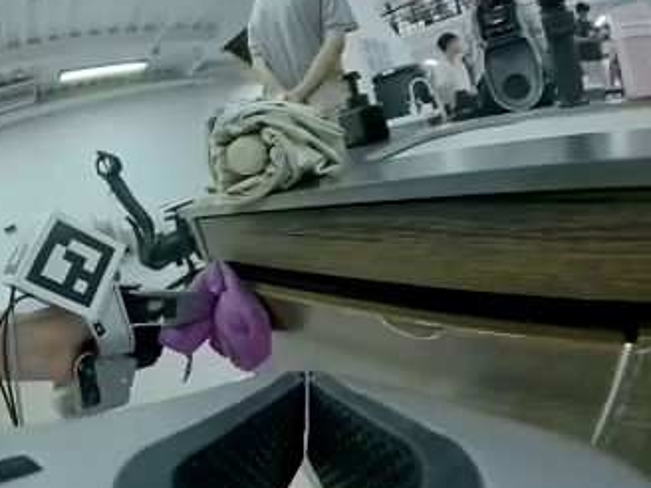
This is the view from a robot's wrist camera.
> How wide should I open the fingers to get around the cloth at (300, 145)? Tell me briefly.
Best guess: 0.065 m.
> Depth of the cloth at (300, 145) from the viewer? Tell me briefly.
0.215 m, roughly.
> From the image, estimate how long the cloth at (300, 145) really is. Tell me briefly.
Best guess, 0.100 m.
